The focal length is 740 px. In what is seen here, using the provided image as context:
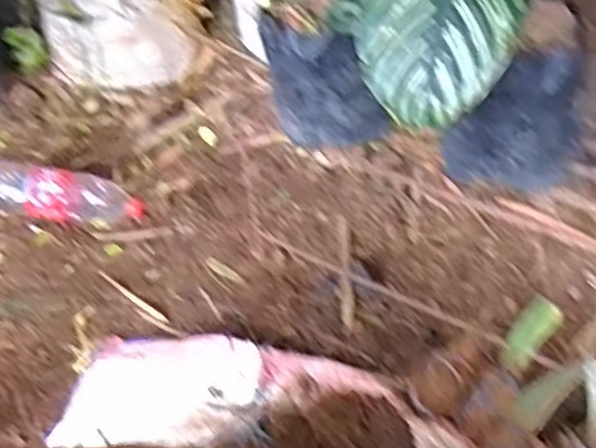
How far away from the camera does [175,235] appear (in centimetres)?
128.7

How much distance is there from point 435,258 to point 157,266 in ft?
1.517

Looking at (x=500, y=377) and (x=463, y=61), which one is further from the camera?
(x=500, y=377)

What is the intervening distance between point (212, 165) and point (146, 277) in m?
0.334

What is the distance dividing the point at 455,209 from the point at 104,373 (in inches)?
24.48

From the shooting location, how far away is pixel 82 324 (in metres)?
1.141

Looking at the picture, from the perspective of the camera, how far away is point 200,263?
1202mm

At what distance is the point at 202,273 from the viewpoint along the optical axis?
119.2 centimetres

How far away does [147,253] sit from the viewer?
1.250 meters

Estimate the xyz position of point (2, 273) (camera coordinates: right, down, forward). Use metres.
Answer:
(-0.509, 0.089, 1.273)

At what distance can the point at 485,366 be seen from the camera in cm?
90.1

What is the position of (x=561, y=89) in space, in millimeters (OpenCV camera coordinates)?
(258, -129, 739)

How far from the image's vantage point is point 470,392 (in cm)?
88.4

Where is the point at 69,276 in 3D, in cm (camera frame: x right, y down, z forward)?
(-37.9, 9.0, 122.6)

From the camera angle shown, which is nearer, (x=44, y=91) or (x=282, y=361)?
(x=282, y=361)

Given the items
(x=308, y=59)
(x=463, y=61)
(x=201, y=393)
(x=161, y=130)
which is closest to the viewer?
(x=463, y=61)

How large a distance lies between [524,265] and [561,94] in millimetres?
453

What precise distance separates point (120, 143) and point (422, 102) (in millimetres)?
1042

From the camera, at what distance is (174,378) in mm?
999

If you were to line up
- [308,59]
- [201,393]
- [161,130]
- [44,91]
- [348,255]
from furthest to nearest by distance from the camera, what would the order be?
[44,91]
[161,130]
[348,255]
[201,393]
[308,59]

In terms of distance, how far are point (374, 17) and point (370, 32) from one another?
0.014m

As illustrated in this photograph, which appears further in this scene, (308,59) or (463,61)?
(308,59)

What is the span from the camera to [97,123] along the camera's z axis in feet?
5.135
